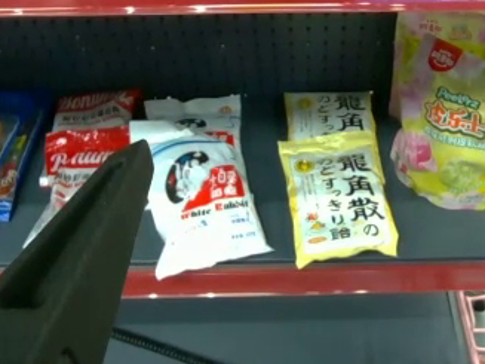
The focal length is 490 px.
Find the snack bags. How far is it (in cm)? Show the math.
Pixel: (337, 196)
Edge pixels: (290, 205), (384, 191)
Apparent span = sqrt((384 - 290)**2 + (205 - 191)**2) = 95 px
True span ~ 12.1 cm
Distance = focal length * true span / apparent span = 490 * 12.1 / 95 = 62.4 cm
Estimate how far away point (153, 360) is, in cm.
88.9
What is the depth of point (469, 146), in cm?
56.5
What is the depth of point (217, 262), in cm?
56.3
